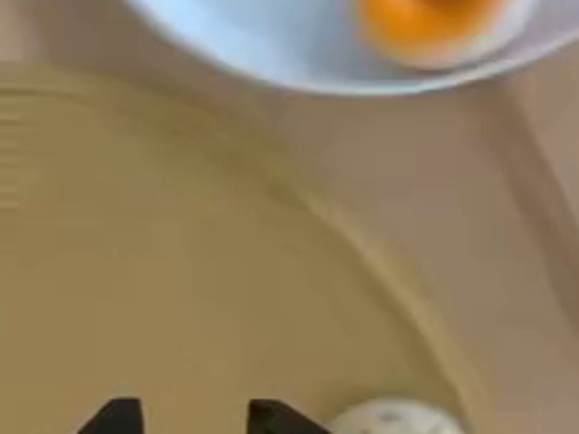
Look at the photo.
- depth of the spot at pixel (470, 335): 25 centimeters
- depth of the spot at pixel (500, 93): 25 centimeters
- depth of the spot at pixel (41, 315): 26 centimeters
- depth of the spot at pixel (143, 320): 26 centimeters
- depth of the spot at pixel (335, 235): 25 centimeters
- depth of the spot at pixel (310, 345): 25 centimeters
